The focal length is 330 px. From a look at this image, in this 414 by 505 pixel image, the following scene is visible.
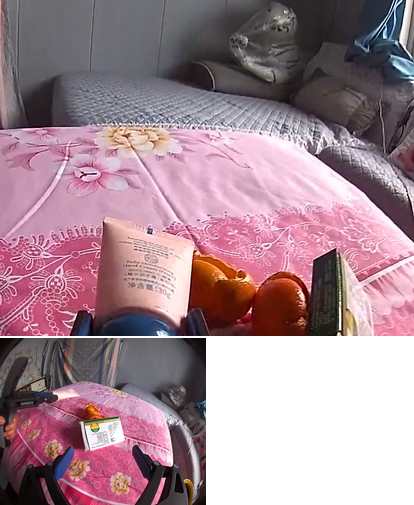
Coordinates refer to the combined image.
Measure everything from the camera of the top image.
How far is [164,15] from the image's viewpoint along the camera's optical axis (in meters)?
1.797

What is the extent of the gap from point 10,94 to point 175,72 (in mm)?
1027

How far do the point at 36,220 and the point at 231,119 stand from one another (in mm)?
1030

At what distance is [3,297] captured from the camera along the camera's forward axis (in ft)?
0.629

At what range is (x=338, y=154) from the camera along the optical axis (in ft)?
4.067

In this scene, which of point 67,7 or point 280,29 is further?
point 280,29

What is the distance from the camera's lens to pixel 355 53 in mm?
1746

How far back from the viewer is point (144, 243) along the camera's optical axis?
12.8 centimetres

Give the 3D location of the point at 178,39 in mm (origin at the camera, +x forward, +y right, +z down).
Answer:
(1900, -140, -779)

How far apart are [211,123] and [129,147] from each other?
2.232 ft

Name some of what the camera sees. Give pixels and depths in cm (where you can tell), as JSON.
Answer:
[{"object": "grey quilted bed", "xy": [195, 104]}, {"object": "pink hand-cream tube", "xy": [143, 269], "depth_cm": 11.7}, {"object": "wrapped plush toy", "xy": [265, 39], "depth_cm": 184.5}]

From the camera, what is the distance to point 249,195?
41.6 centimetres

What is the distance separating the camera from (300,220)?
1.258 feet

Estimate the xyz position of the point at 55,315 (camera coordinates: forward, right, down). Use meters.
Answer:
(0.194, -0.103, 0.099)

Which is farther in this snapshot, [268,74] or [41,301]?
[268,74]

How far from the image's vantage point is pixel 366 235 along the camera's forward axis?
0.380 metres

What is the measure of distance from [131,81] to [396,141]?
54.11 inches

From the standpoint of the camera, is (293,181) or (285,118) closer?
(293,181)
